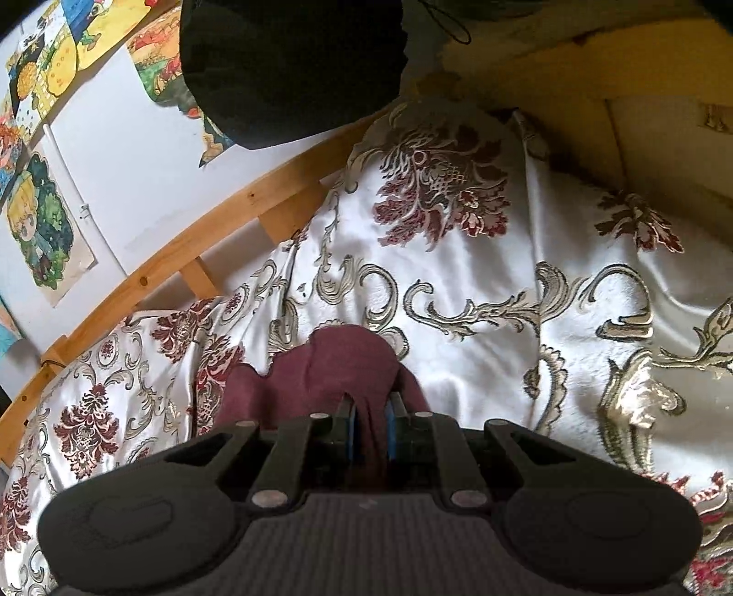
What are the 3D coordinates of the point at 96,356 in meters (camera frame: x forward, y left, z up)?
(0.523, 0.558, -0.075)

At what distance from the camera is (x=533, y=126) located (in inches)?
10.69

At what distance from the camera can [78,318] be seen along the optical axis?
637mm

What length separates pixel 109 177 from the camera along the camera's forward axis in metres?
0.510

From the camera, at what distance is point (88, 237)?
558 millimetres

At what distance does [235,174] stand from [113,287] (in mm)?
401

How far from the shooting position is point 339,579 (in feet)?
0.117

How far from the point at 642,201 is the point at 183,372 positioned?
0.538 m

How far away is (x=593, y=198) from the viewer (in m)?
0.218

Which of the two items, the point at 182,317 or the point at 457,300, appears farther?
the point at 182,317

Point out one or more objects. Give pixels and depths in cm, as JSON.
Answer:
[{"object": "white floral bedspread", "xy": [481, 358], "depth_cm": 19.3}, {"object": "black padded jacket", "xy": [293, 69], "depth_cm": 22.8}, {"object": "wooden bed rail", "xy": [161, 262], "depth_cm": 54.8}]

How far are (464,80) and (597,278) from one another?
1.153 feet

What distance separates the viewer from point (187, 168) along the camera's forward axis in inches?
21.04

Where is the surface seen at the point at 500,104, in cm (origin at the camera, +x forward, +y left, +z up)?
(31.7, -15.0, 25.0)

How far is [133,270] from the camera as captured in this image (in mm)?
611

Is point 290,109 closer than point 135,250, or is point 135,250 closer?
point 290,109

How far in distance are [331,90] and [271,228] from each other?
321 mm

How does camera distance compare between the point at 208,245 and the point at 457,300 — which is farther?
the point at 208,245
